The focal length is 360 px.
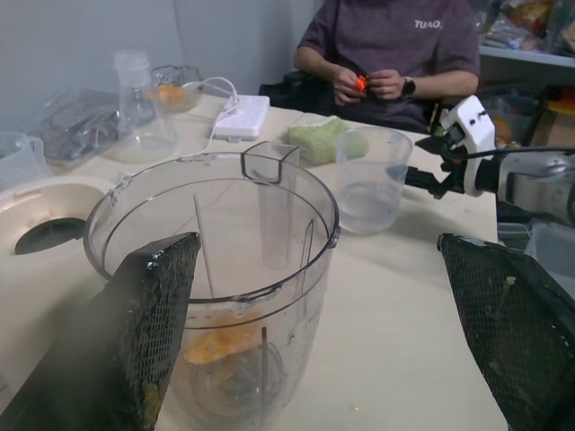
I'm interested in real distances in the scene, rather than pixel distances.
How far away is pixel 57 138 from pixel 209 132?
25.2cm

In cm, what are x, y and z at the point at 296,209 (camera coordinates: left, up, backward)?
(-0.8, 0.4, -23.0)

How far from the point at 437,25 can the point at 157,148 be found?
0.924 metres

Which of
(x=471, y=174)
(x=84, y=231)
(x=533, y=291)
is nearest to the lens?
(x=533, y=291)

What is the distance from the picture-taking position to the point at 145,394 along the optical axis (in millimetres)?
64

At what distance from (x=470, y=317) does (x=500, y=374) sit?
0.046 feet

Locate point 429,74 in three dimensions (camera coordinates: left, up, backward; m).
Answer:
(-0.455, 0.440, -1.098)

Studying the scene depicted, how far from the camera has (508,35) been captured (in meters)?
1.337

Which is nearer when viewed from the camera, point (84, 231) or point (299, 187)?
point (84, 231)

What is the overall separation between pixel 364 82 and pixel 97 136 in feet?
2.360

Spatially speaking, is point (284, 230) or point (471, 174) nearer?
point (284, 230)

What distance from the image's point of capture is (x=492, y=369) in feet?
0.243

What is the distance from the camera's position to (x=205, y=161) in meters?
0.237

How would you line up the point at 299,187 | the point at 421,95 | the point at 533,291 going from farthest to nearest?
the point at 421,95 > the point at 299,187 > the point at 533,291

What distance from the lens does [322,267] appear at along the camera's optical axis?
165 mm

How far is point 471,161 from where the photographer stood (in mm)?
396

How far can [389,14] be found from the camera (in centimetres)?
108.1

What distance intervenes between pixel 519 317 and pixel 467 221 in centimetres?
45.3

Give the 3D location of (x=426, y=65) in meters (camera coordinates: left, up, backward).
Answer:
(-0.446, 0.467, -1.095)

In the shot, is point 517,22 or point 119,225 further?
point 517,22

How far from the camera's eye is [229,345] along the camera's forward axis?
16.2 centimetres

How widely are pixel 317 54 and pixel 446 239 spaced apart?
1.181m

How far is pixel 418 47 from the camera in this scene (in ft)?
3.520
